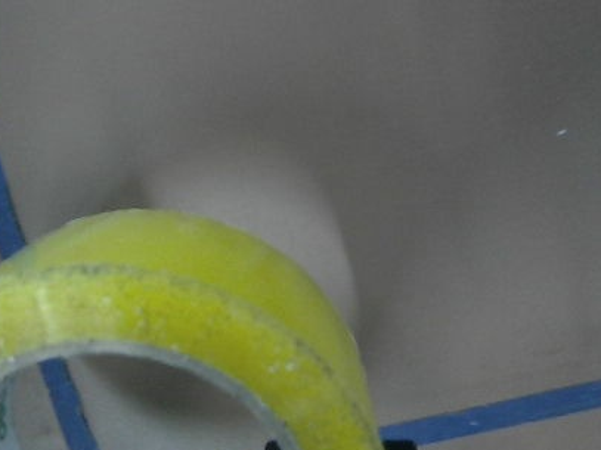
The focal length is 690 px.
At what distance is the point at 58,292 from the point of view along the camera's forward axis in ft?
0.403

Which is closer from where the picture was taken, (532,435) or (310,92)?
(310,92)

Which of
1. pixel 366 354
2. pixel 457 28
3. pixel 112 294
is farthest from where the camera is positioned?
pixel 366 354

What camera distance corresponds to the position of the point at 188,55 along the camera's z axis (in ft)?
0.668

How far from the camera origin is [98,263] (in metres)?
0.126

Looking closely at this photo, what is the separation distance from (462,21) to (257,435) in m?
0.147

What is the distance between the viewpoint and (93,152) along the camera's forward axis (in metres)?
0.210

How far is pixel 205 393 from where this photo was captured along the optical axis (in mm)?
227

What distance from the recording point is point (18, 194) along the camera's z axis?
212 mm

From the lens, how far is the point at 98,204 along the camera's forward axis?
21.2cm

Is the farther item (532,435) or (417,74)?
(532,435)

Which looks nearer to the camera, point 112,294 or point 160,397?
point 112,294

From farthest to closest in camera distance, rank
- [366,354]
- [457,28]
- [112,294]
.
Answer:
[366,354] > [457,28] > [112,294]

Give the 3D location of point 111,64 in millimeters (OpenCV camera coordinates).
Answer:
(-56, -48, 204)

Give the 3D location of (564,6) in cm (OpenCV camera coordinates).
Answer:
(7.7, -6.3, 20.1)

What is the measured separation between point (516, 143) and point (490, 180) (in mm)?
13

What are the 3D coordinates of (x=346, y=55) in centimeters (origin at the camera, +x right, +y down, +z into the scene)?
(1.3, -5.0, 20.4)

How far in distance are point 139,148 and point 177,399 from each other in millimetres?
84

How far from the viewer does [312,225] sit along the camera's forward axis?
0.215m

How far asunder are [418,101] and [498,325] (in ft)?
0.252

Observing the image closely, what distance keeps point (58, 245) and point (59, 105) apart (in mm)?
70

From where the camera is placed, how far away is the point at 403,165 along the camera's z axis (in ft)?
0.692

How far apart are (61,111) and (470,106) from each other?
0.123 m
